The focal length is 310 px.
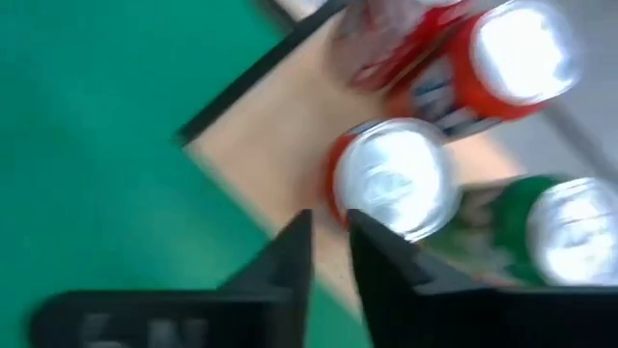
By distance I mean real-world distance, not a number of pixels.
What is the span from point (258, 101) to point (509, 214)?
0.190 m

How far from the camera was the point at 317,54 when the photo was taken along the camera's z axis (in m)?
0.268

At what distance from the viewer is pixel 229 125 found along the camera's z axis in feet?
0.825

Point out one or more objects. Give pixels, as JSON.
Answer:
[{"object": "Fanta can", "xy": [393, 176]}]

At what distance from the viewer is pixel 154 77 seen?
0.390 metres

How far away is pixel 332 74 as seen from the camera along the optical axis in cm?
26.8

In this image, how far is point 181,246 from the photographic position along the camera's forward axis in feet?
1.232

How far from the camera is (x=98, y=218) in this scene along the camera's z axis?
36.4cm

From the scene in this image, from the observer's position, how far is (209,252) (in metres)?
0.380

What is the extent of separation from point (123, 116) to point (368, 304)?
397 millimetres

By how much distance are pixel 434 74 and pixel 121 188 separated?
35.9 cm

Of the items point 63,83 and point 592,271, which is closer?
point 592,271

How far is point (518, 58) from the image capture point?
0.157 meters

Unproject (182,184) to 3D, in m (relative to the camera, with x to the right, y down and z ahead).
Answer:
(-0.153, 0.015, 0.383)

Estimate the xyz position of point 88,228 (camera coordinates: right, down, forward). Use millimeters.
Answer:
(-254, 66, 361)

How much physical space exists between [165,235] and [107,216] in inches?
2.74

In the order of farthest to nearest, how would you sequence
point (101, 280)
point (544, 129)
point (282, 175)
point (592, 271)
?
point (544, 129), point (101, 280), point (282, 175), point (592, 271)

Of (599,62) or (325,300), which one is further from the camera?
(599,62)
